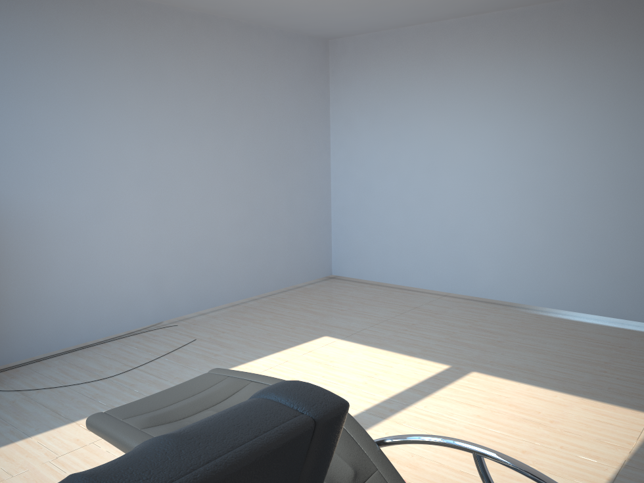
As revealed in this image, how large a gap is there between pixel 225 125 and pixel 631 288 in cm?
415

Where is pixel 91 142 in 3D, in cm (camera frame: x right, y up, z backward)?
(-190, 81, -482)

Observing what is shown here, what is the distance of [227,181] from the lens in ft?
19.6

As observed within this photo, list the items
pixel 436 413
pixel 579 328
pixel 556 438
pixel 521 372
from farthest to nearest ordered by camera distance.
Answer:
pixel 579 328, pixel 521 372, pixel 436 413, pixel 556 438

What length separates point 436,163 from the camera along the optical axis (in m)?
6.35

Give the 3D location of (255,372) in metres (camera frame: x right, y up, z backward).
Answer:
(-0.49, -0.97, -4.31)

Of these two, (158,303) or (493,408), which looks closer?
(493,408)

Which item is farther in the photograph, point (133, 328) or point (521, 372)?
point (133, 328)

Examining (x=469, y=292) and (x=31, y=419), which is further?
(x=469, y=292)

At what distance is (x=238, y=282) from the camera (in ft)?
20.5

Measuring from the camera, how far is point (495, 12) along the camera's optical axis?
5.73 m

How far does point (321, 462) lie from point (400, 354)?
12.7ft

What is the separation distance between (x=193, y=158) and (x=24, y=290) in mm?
1952

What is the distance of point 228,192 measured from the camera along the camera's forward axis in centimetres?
601

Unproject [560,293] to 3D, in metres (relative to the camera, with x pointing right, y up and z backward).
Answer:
(2.32, -0.51, -5.67)

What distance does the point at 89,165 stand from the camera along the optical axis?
15.8 feet

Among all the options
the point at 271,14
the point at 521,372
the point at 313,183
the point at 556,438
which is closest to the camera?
the point at 556,438

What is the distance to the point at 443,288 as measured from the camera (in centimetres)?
648

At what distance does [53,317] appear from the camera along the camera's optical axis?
469cm

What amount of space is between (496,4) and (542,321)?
2991 mm

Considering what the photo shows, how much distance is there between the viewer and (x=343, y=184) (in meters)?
7.19

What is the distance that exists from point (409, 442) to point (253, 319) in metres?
3.79

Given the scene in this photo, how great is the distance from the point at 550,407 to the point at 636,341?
1.72 m
